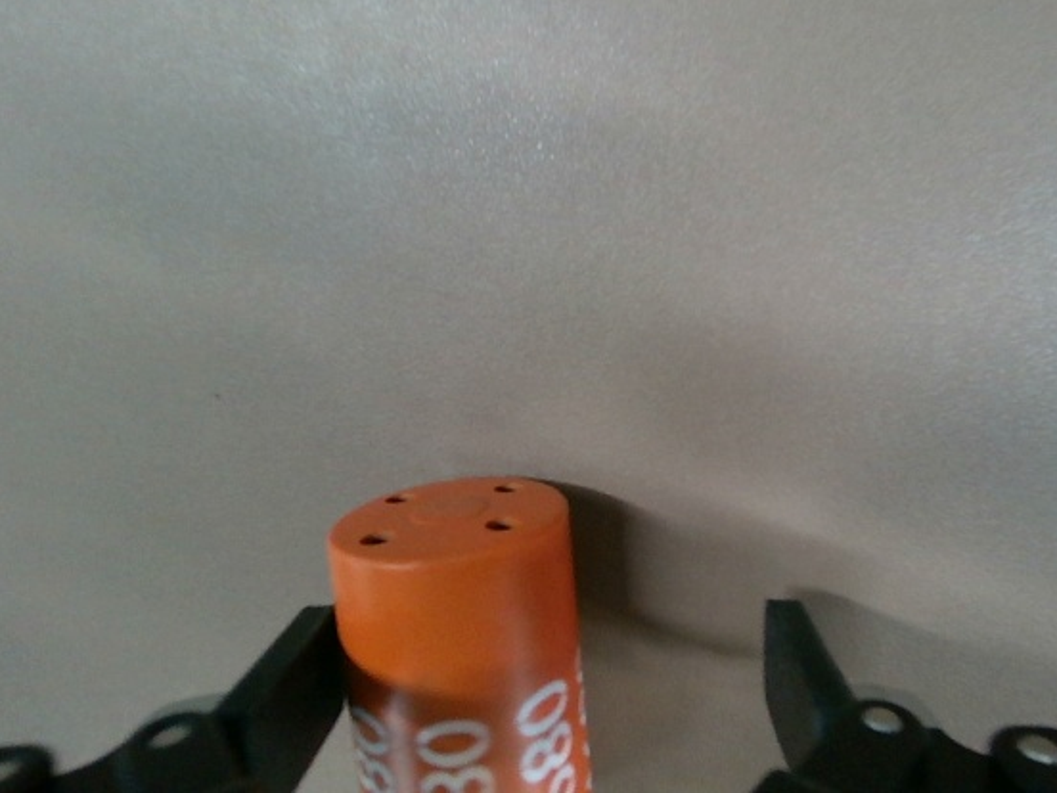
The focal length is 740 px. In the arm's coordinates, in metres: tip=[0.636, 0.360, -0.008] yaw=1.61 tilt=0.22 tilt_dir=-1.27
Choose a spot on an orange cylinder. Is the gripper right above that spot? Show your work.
Orange cylinder: at (456, 631)
Where the gripper would land: (556, 622)
Offset right in the picture ≈ -0.005 m
Offset up in the picture ≈ 0.020 m
Picture right, in the arm's axes = (cos(yaw), sin(yaw)) = (cos(1.61), sin(1.61)) = (-0.039, 0.999)
Picture up, in the arm's axes = (-sin(yaw), cos(yaw)) = (-0.999, -0.039)
Move = offset right · picture right + offset up · picture up = -0.005 · (-0.039, 0.999) + 0.020 · (-0.999, -0.039) = (-0.020, -0.006) m
Target = tip + move = (0.636, 0.360) + (-0.020, -0.006) = (0.616, 0.354) m
Length of the move = √((-0.020)² + (-0.006)²) = 0.021 m
Lined up (within 0.02 m)? 0.021 ≥ 0.02, so no
